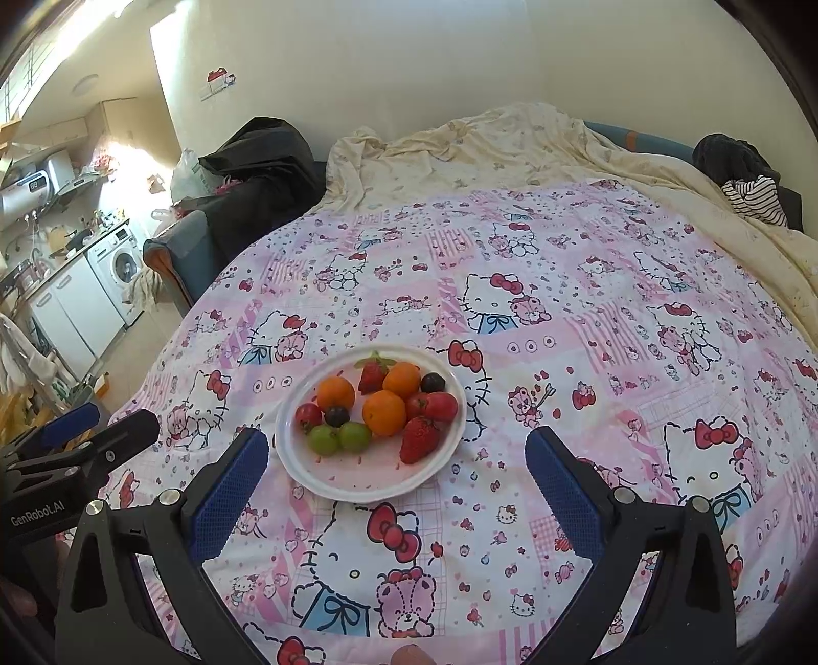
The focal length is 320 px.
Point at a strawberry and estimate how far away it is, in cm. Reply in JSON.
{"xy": [422, 437], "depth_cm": 27.5}
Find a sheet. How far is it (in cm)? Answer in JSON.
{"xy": [583, 308], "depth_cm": 35.8}
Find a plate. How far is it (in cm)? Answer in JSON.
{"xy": [370, 477], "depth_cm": 27.9}
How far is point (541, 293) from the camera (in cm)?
40.2
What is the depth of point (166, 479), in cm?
26.4
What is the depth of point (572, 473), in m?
0.077
